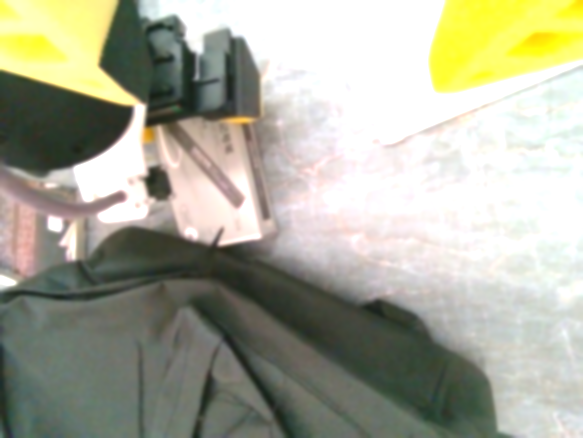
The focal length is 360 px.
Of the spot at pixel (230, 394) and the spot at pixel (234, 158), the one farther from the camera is the spot at pixel (234, 158).
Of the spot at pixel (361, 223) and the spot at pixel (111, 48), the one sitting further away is the spot at pixel (361, 223).
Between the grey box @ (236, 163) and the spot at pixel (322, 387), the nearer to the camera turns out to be the spot at pixel (322, 387).
